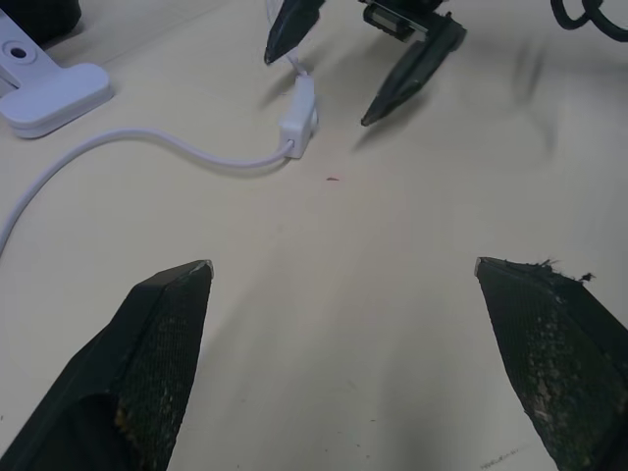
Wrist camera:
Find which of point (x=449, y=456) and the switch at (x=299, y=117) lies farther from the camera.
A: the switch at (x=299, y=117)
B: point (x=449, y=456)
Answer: A
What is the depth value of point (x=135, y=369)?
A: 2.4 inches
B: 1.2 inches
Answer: A
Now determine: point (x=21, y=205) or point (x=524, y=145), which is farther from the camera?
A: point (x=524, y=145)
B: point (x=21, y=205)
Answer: A
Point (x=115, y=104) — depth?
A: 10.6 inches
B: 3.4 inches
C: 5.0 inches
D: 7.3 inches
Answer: A
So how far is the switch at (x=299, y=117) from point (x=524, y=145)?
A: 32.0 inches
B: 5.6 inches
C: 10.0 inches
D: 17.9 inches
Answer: B
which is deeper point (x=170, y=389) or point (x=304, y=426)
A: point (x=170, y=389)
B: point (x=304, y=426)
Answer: B
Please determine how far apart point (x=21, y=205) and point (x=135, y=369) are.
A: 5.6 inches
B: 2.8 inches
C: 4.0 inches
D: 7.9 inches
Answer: D
